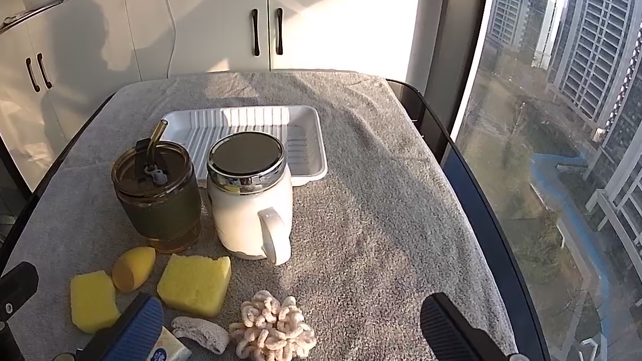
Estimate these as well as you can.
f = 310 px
Quick check: is the white mug located at (248, 173) too wide for fingers that open to 8 inches?
(A) Yes
(B) No
Answer: (B)
Is the white tray located at (296, 124) at a larger or smaller distance from the camera than the white mug located at (248, 173)? Choose farther or closer.
(A) closer
(B) farther
Answer: (B)
